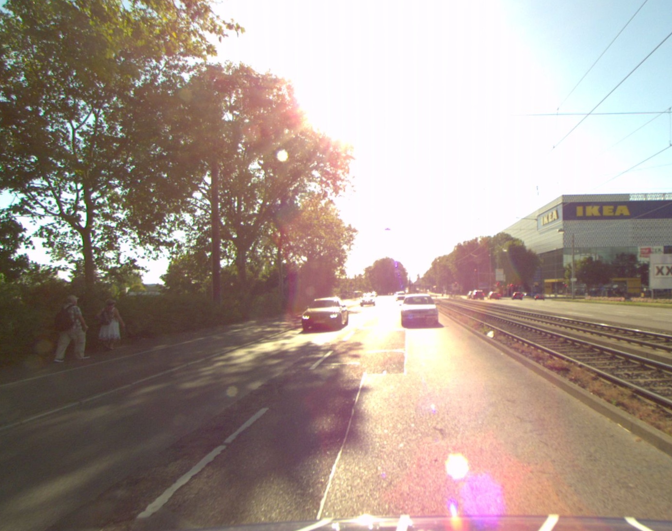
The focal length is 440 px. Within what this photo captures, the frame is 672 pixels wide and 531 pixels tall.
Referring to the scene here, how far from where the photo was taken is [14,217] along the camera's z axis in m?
16.1

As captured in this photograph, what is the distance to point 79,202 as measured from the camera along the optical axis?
15.8 metres

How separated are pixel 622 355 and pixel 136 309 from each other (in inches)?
632

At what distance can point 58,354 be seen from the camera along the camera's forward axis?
11.9 meters

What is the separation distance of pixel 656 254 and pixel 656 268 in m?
1.67

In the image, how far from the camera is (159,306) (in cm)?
1886

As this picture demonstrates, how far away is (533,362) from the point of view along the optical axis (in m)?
9.26

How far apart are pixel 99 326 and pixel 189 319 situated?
7.04m

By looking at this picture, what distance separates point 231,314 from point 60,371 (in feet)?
46.3

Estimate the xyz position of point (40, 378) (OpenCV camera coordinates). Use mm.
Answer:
(-6091, 2443, 10269)

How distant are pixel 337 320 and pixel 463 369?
1161 cm

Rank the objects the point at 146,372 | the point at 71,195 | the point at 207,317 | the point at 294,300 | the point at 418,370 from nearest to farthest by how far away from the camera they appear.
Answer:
the point at 418,370 < the point at 146,372 < the point at 71,195 < the point at 207,317 < the point at 294,300

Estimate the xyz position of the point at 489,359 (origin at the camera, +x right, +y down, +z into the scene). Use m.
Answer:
(3.62, 2.17, 9.65)

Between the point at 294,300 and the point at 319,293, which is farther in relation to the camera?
the point at 319,293

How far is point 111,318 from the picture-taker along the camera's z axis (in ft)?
45.2

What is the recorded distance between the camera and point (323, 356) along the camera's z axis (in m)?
12.0

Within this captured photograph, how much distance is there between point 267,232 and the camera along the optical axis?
123ft

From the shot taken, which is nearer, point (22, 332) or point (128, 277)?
point (22, 332)

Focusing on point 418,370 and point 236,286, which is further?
point 236,286

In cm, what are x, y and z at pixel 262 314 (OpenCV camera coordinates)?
(-468, 341, 3086)

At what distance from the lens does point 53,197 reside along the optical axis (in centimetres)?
1804

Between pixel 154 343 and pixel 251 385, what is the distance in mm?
9033

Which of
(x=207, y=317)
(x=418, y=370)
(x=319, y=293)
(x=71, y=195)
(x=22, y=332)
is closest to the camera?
(x=418, y=370)
